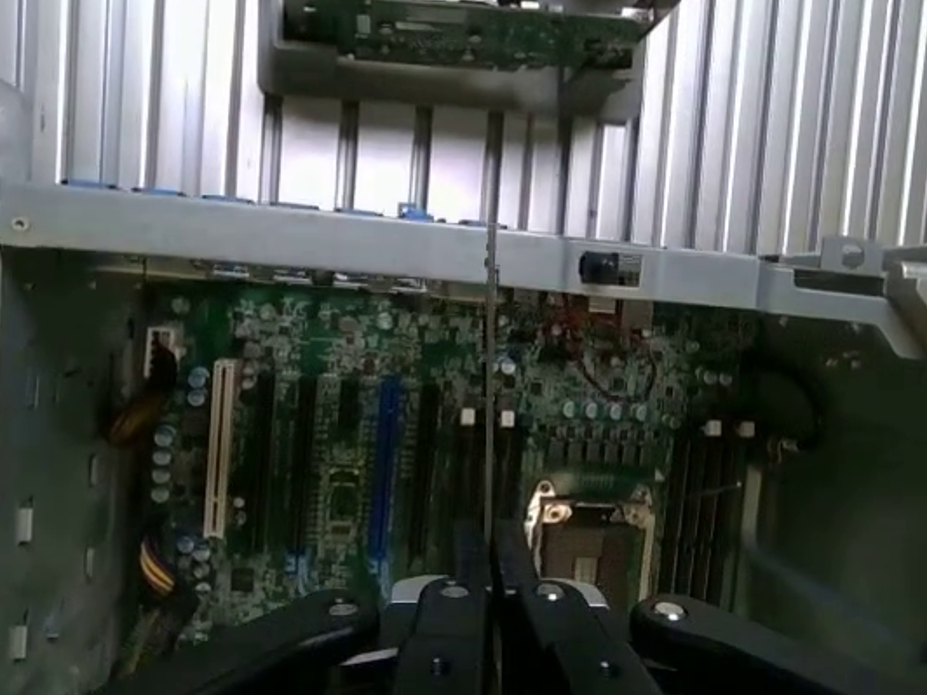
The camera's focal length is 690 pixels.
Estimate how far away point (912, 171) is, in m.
0.412
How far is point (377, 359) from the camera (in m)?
0.352
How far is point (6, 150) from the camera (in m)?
0.205
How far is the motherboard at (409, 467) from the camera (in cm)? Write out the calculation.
True size ≈ 27.6 cm
Edge pixels: (143, 459), (665, 475)
Apparent size = sqrt((665 - 143)^2 + (475 - 459)^2) = 522 px
Depth = focal length * true size / apparent size = 690 * 27.6 / 522 = 36.5 cm
